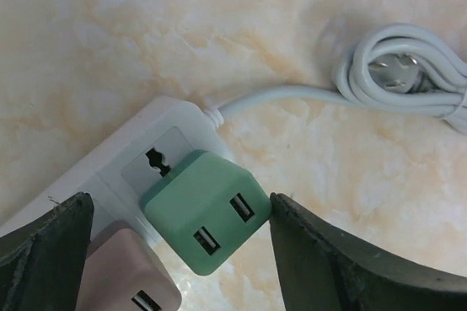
The pink-brown plug at pixel 123,307 is the target; the vertical direction the green plug at pixel 205,209 needs to travel in the image is down.
For the green plug at pixel 205,209 to get to the white power strip at pixel 99,168, it must be dragged across the image to the left.
Seen from the camera, the offset of the white power strip at pixel 99,168 from the pink-brown plug at pixel 123,307 is 1.3cm to the left, 4.8cm up and 2.2cm forward.
